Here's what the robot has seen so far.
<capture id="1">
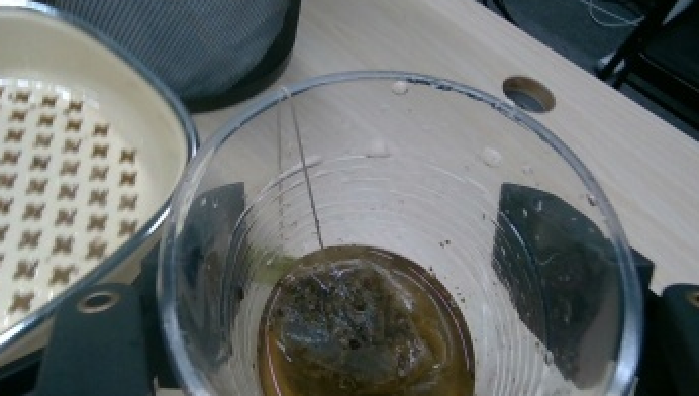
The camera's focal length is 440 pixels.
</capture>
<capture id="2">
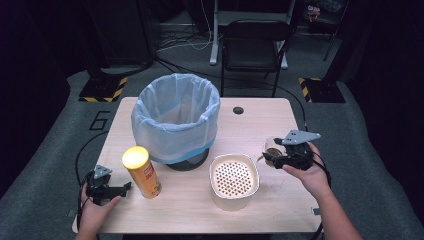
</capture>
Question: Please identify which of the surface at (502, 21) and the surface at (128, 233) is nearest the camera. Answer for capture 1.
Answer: The nearer one is the surface at (128, 233).

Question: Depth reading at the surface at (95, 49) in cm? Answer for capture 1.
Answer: That's 16.9 cm.

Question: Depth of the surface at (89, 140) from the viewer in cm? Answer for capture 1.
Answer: 17.1 cm from the camera.

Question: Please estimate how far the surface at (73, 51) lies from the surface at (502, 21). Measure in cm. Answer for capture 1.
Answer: Somewhere around 42.9 cm.

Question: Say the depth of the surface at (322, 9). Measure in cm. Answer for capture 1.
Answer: It's about 42.8 cm away.

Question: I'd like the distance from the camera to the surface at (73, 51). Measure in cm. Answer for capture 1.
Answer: I'd estimate 17.4 cm.

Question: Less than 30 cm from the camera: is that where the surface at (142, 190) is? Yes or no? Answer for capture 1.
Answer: Yes

